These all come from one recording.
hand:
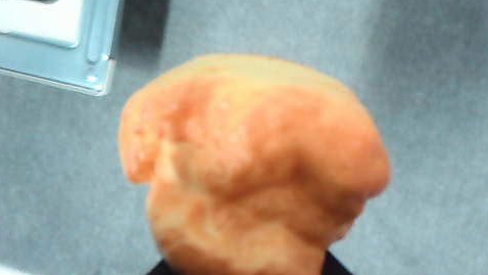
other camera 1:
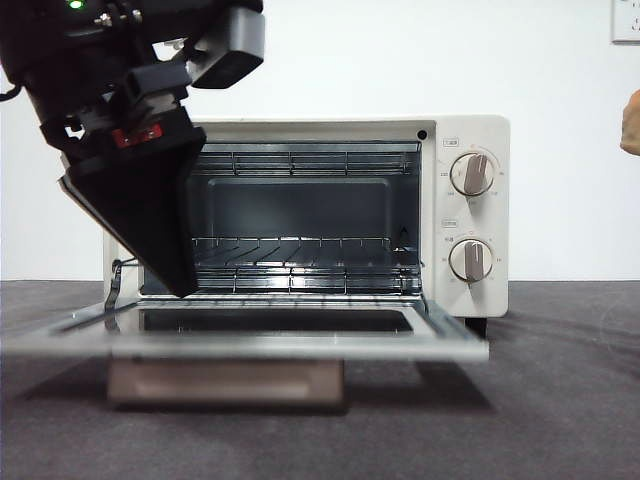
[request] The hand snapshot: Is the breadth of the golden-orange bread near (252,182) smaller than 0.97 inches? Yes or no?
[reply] no
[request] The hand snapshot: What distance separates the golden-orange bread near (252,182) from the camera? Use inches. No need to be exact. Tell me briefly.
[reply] It's roughly 3 inches from the lens.
